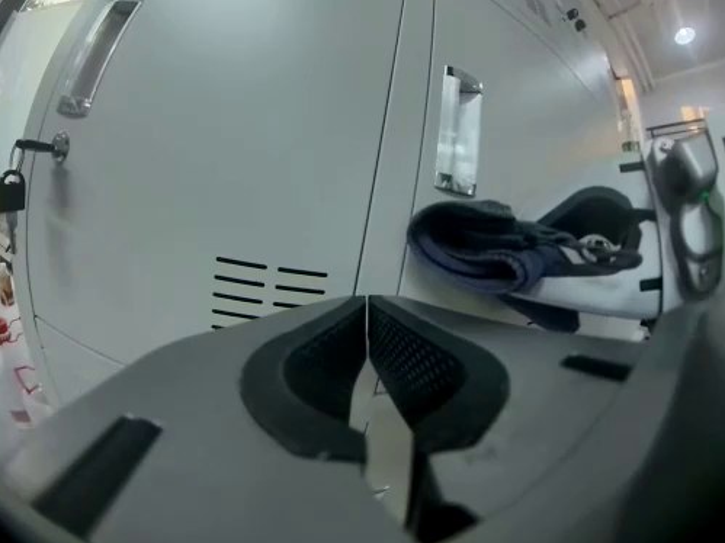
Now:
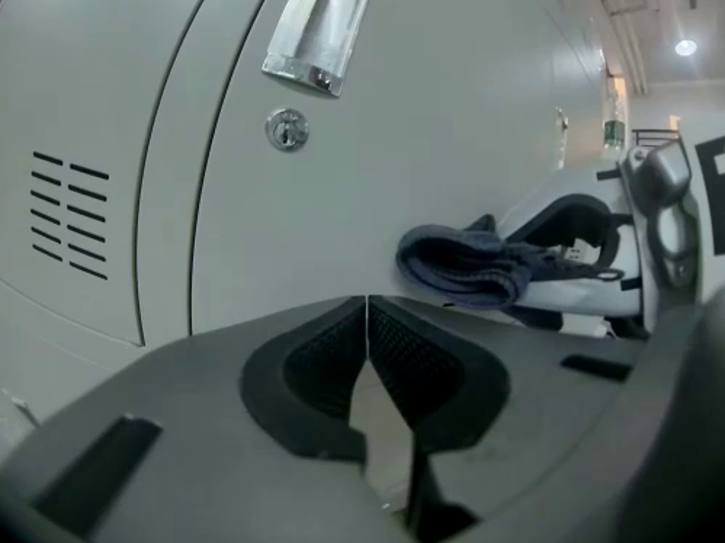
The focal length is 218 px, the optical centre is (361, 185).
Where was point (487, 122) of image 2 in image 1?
[548, 189]
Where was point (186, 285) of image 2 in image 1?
hidden
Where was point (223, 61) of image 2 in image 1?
[410, 180]
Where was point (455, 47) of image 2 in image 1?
[527, 139]
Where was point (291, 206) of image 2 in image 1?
hidden
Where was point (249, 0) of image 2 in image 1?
[416, 128]
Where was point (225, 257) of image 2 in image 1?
hidden
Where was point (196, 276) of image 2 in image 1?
hidden
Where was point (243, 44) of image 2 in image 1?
[420, 166]
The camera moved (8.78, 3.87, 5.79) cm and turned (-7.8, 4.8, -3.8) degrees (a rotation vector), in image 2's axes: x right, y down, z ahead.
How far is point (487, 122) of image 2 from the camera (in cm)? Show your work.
In image 1: (548, 189)
Lens distortion: too large to triangulate
Estimated depth ≈ 15.5 cm
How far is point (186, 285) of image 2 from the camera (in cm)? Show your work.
In image 1: hidden, so can't triangulate
Estimated depth ≈ 8.9 cm
